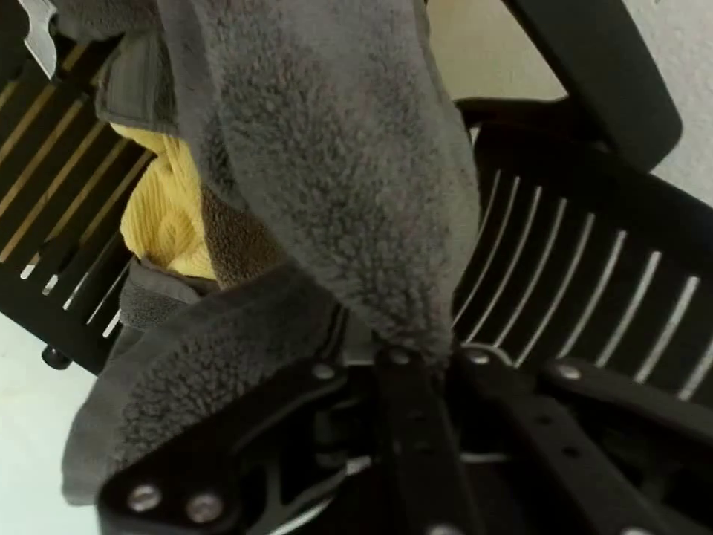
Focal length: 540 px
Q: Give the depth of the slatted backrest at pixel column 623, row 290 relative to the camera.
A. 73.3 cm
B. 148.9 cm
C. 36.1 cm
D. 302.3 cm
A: C
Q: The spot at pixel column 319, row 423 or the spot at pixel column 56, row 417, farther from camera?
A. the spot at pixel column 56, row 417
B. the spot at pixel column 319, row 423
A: A
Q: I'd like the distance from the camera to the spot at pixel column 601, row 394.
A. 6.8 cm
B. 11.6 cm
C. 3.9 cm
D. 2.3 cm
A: B
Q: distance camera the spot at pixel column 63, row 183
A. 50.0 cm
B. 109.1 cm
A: A
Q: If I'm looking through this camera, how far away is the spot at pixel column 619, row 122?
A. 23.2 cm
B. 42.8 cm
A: B
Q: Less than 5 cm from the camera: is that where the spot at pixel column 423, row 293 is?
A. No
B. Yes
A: A
